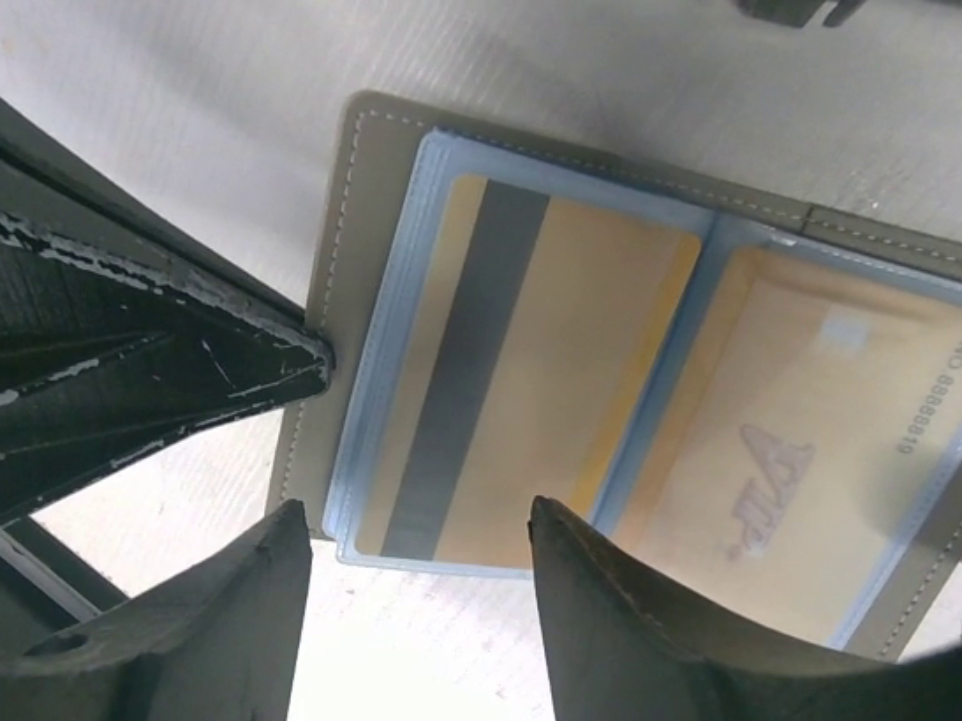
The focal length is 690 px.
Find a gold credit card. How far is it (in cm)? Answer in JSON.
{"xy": [830, 386], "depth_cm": 15.5}
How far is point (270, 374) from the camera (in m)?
0.137
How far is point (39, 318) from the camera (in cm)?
10.8
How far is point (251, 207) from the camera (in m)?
0.183
